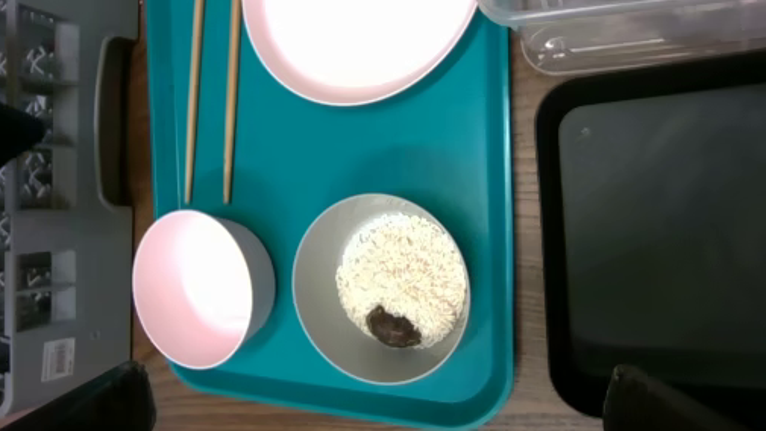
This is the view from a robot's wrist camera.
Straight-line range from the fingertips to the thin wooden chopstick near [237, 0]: thirty-eight centimetres.
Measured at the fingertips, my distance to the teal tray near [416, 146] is twenty-six centimetres.
